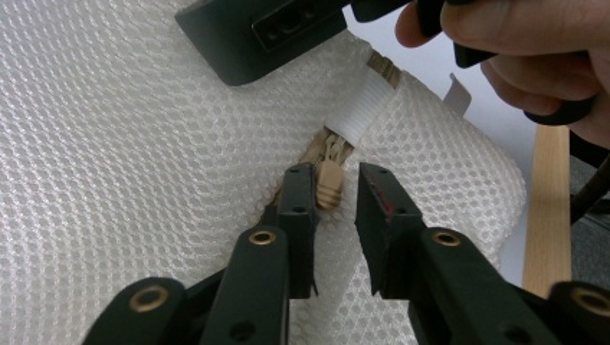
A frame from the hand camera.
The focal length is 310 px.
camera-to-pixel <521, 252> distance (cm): 17.3
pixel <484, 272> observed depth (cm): 5.6
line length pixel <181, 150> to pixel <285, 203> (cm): 5.7
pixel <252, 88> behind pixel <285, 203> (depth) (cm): 2.9
